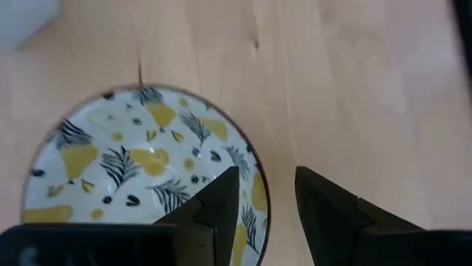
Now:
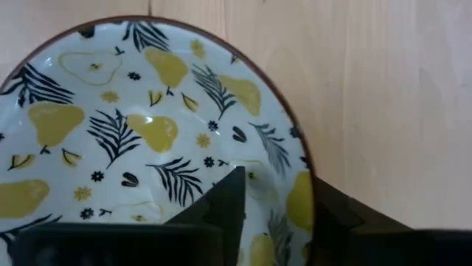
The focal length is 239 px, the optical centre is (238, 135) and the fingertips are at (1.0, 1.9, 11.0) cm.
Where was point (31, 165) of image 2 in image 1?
[61, 194]
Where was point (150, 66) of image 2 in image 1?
[149, 114]
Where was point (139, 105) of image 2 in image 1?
[138, 141]
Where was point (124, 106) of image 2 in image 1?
[127, 143]
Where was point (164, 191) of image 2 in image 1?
[161, 206]
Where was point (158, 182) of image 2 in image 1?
[156, 200]
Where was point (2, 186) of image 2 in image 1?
[41, 211]
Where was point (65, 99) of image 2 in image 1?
[86, 141]
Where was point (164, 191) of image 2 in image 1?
[161, 207]
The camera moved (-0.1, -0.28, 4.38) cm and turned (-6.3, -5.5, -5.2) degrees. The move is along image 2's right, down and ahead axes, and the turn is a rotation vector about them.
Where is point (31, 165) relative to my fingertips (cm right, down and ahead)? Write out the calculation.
Match in image 1: (61, 194)
Lens distortion: small
With the camera's turn undone = (61, 194) rotated by (6.3, 5.5, 5.2) degrees = (94, 150)
Disparity in x = 94 - 31 = 63 px
Pixels from centre = 94 - 238 = -144 px
Depth = (focal length · move right - pixels from centre · move ahead) / disparity = (239 · (-0.1) - (-144) · 4.38) / 63 = (-23.9 - (-630.72)) / 63 = 606.82 / 63 = 9.6 cm
Right of the camera ≈ -8.5 cm
Down from the camera ≈ 1.2 cm
Offset = (right, down, depth) - fingertips = (-8.5, 1.2, 9.6) - (1.0, 1.9, 11.0) = (-9.5, -0.7, -1.4) cm
Between the fingers? no
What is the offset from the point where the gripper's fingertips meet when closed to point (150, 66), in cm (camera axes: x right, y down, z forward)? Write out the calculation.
Match in image 1: (149, 114)
Lens distortion: small
With the camera's turn undone = (149, 114) rotated by (6.3, 5.5, 5.2) degrees = (176, 81)
Disparity in x = 176 - 150 = 26 px
Pixels from centre = 176 - 238 = -62 px
Depth = (focal length · move right - pixels from centre · move ahead) / disparity = (239 · (-0.1) - (-62) · 4.38) / 26 = (-23.9 - (-271.56)) / 26 = 247.66 / 26 = 9.5 cm
Right of the camera = (x - centre x) · depth / focal length = (150 - 238) · 9.5 / 239 = -3.5 cm
Down from the camera = (y - centre y) · depth / focal length = (66 - 135) · 9.5 / 239 = -2.7 cm
Offset = (right, down, depth) - fingertips = (-3.5, -2.7, 9.5) - (1.0, 1.9, 11.0) = (-4.5, -4.6, -1.5) cm
Between the fingers? no
